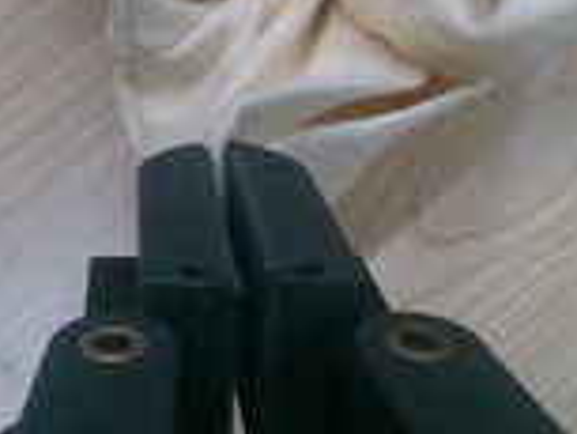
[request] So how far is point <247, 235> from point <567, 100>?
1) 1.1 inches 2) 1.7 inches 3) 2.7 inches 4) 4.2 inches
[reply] 4)
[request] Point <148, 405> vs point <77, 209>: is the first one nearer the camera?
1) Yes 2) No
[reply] 1)
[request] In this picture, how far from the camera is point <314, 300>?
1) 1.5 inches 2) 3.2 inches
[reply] 2)
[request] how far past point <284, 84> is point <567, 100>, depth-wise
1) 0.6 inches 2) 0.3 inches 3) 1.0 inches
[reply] 3)
